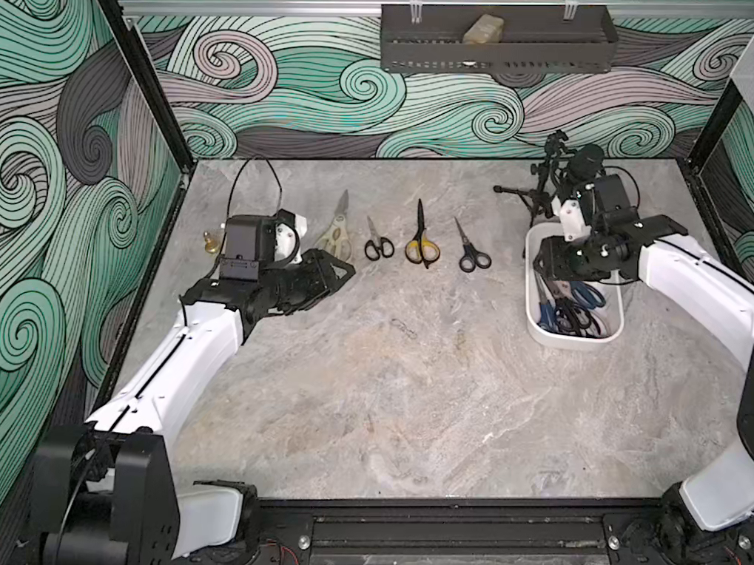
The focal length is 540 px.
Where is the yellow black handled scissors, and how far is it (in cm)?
(421, 247), 107.3 cm
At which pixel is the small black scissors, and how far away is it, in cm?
(377, 248), 108.2 cm
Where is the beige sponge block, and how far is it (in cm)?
(486, 29), 92.7 cm
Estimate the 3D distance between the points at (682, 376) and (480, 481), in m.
0.388
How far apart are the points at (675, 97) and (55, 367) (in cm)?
125.7
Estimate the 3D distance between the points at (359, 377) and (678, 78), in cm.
87.0
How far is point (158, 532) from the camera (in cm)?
42.7
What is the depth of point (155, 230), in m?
1.157
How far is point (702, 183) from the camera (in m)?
1.266
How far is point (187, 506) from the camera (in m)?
0.528
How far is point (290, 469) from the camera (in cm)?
81.6
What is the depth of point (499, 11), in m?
0.967
